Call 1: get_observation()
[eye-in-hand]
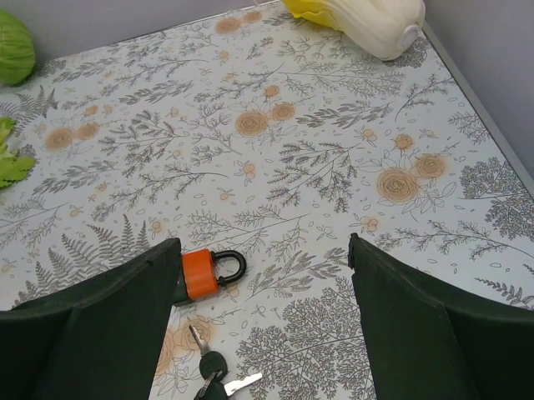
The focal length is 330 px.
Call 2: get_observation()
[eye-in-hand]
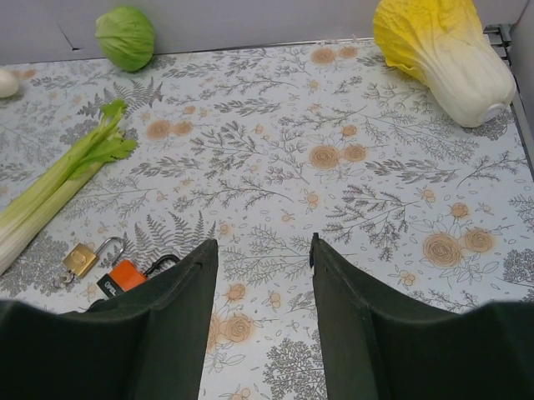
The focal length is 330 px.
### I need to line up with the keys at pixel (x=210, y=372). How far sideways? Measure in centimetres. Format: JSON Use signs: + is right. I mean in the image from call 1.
{"right_cm": -4.5}

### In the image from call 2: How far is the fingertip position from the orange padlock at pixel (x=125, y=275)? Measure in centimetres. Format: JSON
{"value_cm": 28.8}

